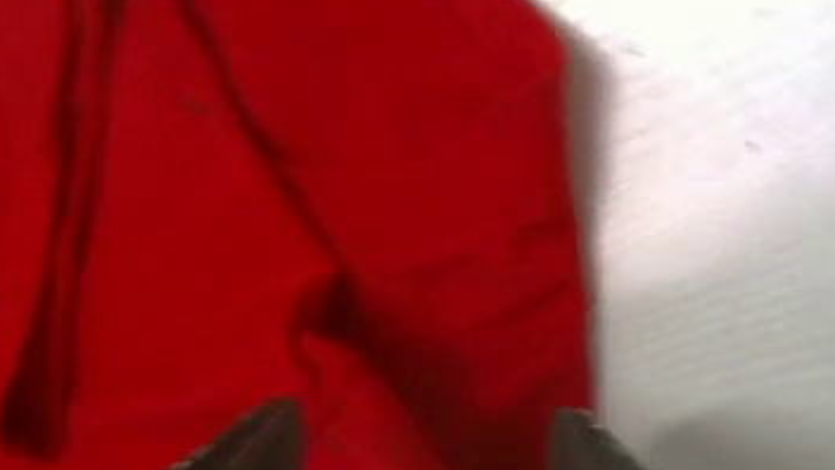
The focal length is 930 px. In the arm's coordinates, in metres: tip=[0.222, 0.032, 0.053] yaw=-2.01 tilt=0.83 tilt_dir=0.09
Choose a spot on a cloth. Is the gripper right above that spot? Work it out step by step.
Cloth: at (124, 131)
Spot straight below the gripper: (527, 375)
Gap right in the picture: about -0.108 m
Gap up in the picture: about 0.046 m
Picture right, in the arm's axes = (cos(yaw), sin(yaw)) = (cos(-2.01), sin(-2.01)) = (-0.425, -0.905)
Picture up, in the arm's axes = (-sin(yaw), cos(yaw)) = (0.905, -0.425)
Move = gap right * picture right + gap up * picture up = -0.108 * (-0.425, -0.905) + 0.046 * (0.905, -0.425) = (0.088, 0.078) m
New position = tip + move = (0.222, 0.032) + (0.088, 0.078) = (0.310, 0.110) m
Distance to move = sqrt(0.088^2 + 0.078^2) = 0.118 m
Lined up (within 0.02 m)? 0.118 >= 0.02, so no
